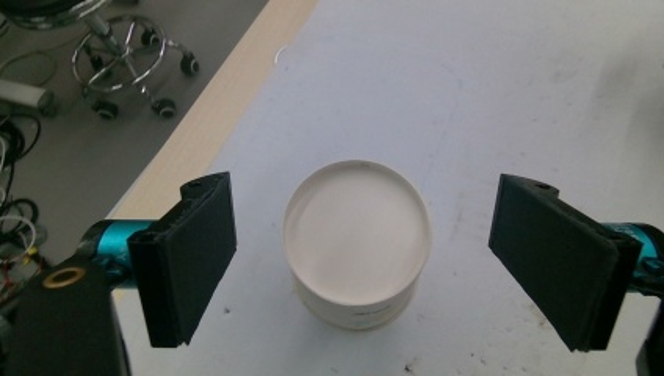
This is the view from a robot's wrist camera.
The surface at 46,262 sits 102 centimeters from the camera.
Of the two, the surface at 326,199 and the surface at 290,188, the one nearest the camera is the surface at 326,199.
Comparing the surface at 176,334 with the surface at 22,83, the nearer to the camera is the surface at 176,334.
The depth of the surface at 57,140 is 120 centimeters.
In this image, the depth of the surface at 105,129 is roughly 120 centimeters.
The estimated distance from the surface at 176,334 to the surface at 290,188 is 26 centimeters.
